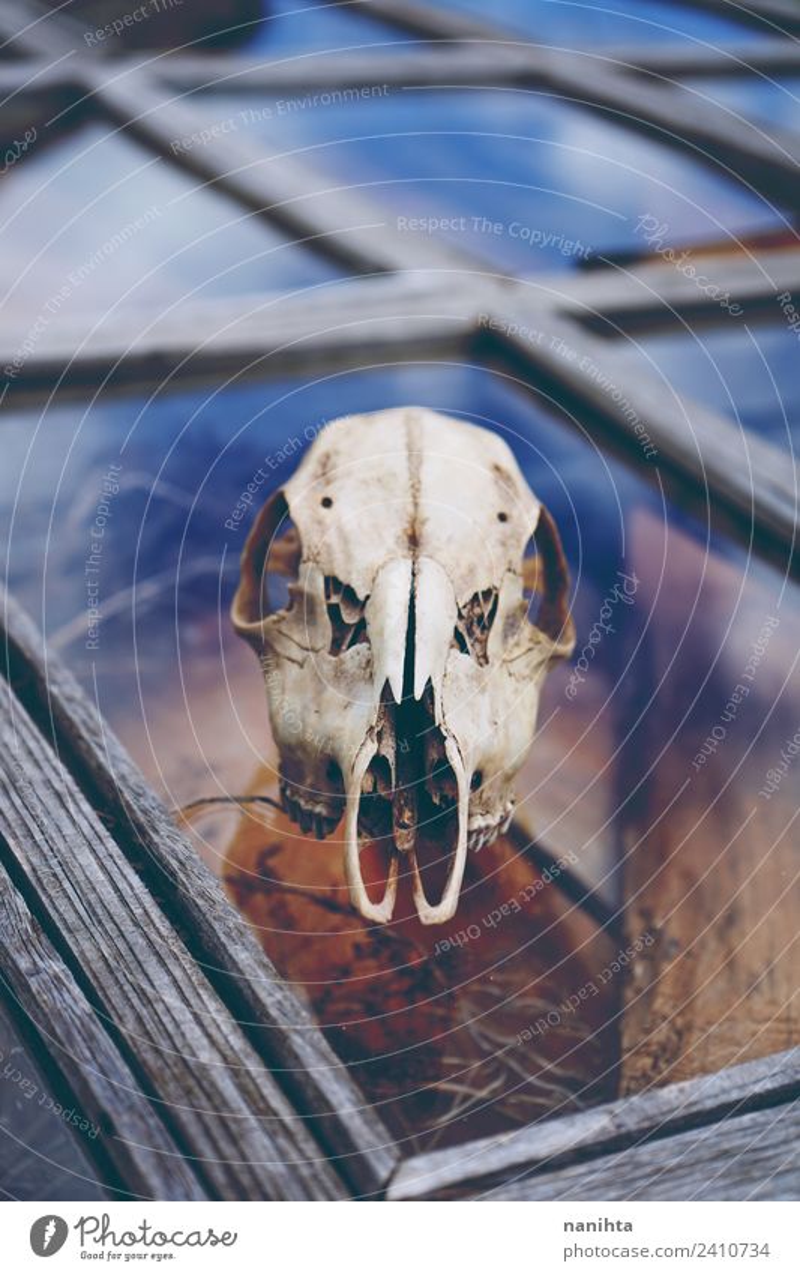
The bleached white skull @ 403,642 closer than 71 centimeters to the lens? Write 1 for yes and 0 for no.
1
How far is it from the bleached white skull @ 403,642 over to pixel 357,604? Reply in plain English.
The bleached white skull @ 403,642 and pixel 357,604 sit about 2.7 centimeters from each other.
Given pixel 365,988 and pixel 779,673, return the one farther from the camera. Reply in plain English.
Of pixel 365,988 and pixel 779,673, the one with the larger depth is pixel 779,673.
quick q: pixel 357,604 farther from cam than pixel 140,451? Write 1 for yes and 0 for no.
0
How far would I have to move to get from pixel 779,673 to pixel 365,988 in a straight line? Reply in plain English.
A string stretched from pixel 779,673 to pixel 365,988 would measure 19.3 centimeters.
